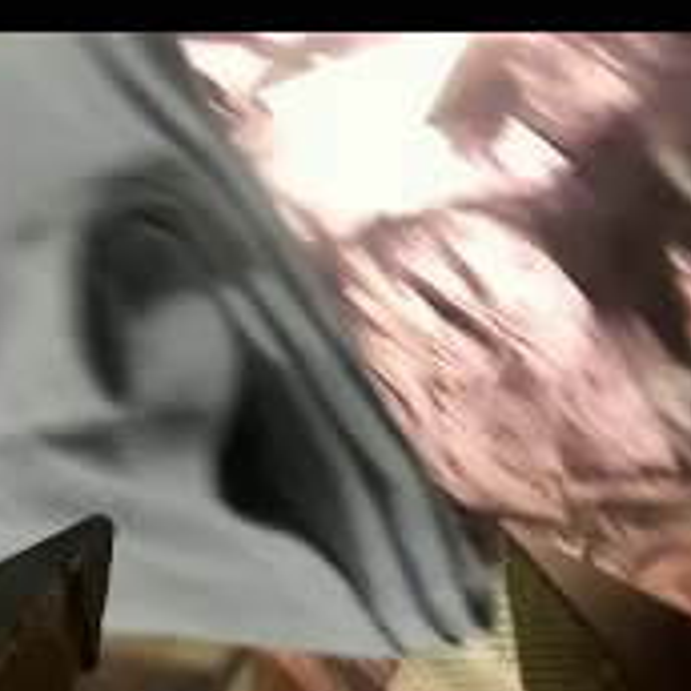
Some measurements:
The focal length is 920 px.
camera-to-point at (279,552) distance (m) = 0.260
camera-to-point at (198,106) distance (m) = 0.193
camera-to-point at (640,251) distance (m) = 0.173
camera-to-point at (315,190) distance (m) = 0.193
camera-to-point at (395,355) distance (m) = 0.207
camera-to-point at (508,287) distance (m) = 0.187
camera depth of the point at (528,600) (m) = 0.175
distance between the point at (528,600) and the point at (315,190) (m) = 0.092
